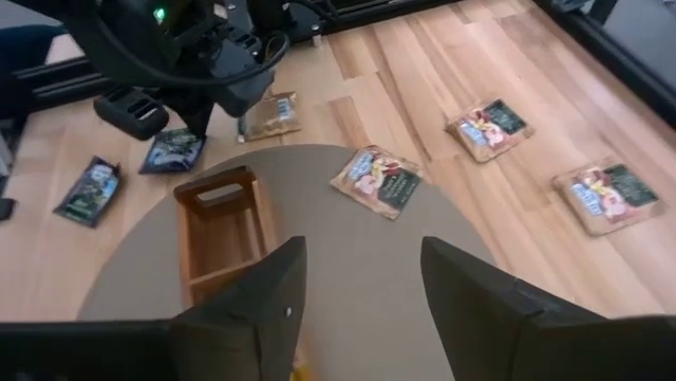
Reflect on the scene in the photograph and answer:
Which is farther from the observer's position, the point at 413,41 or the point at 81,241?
the point at 413,41

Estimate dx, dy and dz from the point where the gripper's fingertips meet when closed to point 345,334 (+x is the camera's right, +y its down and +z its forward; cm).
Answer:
(-0.2, 9.7, 16.8)

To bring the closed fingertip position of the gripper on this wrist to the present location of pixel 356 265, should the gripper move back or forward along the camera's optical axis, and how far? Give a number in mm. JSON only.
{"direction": "forward", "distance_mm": 198}

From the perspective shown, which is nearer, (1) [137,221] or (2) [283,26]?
(1) [137,221]

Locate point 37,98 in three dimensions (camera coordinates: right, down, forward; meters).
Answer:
(-0.409, -0.128, 0.465)

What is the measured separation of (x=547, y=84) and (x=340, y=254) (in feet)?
1.035

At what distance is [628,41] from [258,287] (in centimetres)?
55.9

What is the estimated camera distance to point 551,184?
32.8 centimetres

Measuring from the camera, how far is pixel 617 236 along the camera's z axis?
0.295 m

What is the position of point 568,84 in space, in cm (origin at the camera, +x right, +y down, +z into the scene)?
(27.1, -12.5, 39.2)

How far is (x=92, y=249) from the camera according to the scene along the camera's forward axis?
346 mm

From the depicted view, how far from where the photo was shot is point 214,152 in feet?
1.301

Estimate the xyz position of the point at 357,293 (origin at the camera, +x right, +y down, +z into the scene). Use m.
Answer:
(0.019, 0.087, 0.294)

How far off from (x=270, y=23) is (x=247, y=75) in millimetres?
201

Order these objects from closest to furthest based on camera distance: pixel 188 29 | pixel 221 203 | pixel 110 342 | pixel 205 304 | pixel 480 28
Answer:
1. pixel 110 342
2. pixel 205 304
3. pixel 188 29
4. pixel 221 203
5. pixel 480 28

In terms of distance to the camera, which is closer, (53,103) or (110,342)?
(110,342)

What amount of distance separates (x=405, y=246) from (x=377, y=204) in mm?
49

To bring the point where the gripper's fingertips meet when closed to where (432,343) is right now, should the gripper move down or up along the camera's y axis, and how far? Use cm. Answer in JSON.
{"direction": "down", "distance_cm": 10.0}

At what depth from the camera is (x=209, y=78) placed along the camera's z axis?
0.932 feet

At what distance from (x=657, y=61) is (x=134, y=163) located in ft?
2.057

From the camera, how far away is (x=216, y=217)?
0.330 metres

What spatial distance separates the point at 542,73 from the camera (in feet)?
1.331

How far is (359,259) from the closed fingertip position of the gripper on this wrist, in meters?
0.205

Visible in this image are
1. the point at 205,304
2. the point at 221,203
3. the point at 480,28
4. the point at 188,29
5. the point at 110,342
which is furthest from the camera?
the point at 480,28

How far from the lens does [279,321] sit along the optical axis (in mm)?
70

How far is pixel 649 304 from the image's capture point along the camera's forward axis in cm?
26.5

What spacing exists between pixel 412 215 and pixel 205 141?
10.10 inches
